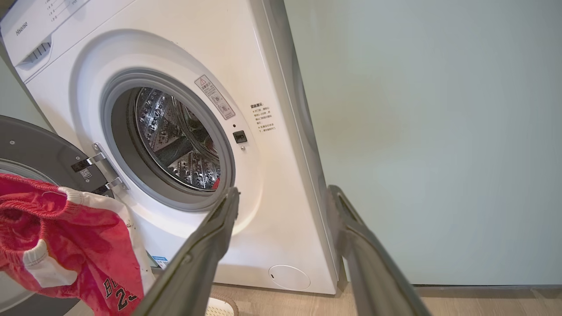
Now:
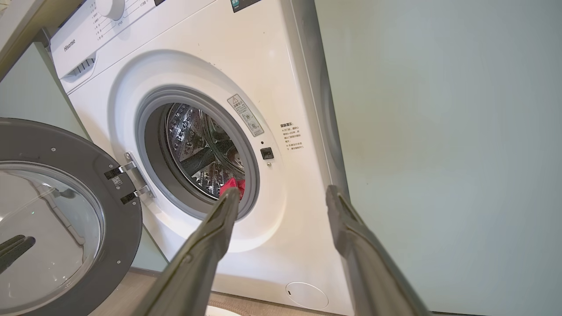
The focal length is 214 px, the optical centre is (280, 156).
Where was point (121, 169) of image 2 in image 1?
[89, 161]
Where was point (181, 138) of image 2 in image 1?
[155, 127]
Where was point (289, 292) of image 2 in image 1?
[272, 276]
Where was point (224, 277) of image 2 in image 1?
hidden
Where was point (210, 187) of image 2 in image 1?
[189, 177]
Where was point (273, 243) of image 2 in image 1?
[252, 228]
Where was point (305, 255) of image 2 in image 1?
[285, 238]
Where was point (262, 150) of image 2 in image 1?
[235, 133]
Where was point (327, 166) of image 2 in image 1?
[301, 147]
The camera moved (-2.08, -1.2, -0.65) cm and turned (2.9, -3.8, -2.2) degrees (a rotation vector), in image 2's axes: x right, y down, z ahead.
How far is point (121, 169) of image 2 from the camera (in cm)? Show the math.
Same point in image 1: (89, 161)
Lens distortion: too large to triangulate
Depth by eye ≈ 53.5 cm
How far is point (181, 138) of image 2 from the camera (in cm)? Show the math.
Same point in image 1: (155, 127)
Lens distortion: small
Corrected for the turn = (155, 127) rotated by (-2.9, 3.8, 2.2) degrees = (175, 134)
Parallax in x = 175 − 181 = -6 px, too small to triangulate
Depth by eye ≈ 72.0 cm
